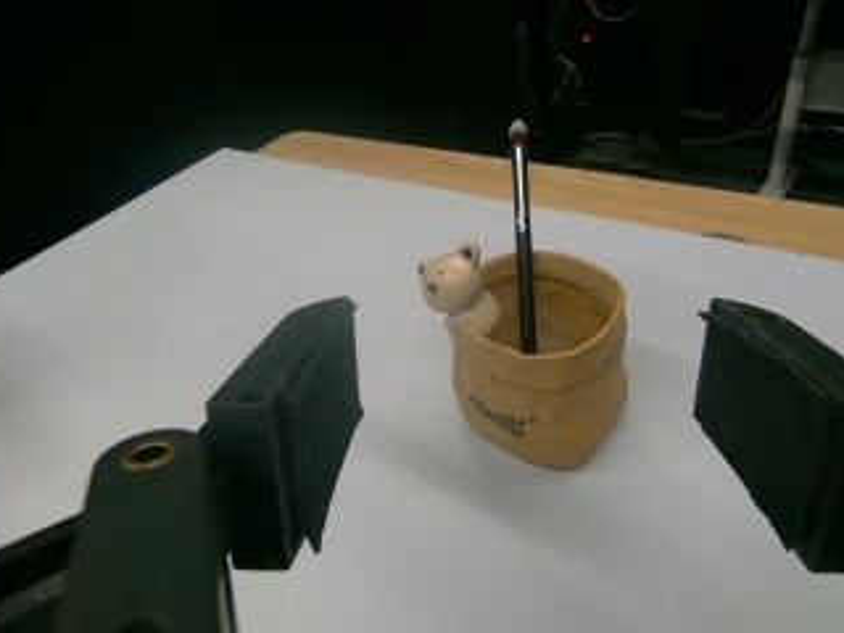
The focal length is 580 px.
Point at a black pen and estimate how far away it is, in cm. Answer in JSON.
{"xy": [528, 336], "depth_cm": 26.8}
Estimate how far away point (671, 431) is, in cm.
27.8
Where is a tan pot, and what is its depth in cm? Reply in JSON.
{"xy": [539, 402], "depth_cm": 23.8}
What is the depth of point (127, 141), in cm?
84.3
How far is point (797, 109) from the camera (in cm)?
144.3
